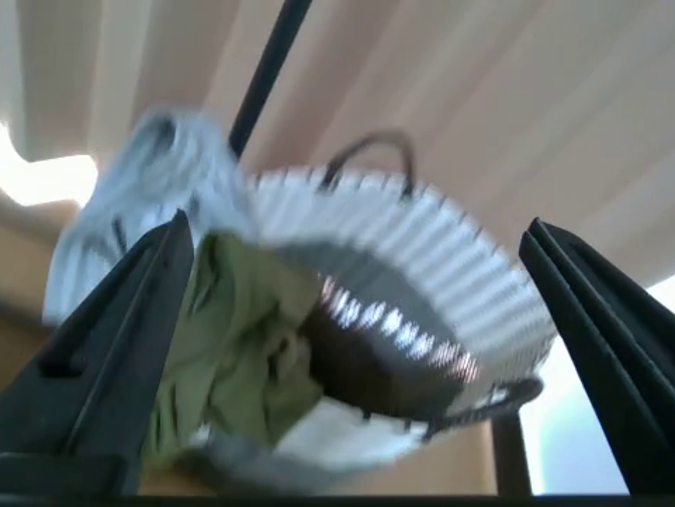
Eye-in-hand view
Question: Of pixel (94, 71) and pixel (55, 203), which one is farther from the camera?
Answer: Pixel (55, 203), by depth.

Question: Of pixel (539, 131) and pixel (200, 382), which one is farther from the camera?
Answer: Pixel (539, 131), by depth.

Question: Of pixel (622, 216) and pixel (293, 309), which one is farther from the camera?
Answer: Pixel (622, 216), by depth.

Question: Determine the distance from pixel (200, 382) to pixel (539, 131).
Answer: 644 mm

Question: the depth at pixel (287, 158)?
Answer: 795 mm, roughly.

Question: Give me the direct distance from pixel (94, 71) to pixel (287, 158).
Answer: Around 323 mm.

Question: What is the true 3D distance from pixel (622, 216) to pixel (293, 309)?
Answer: Approximately 733 mm.

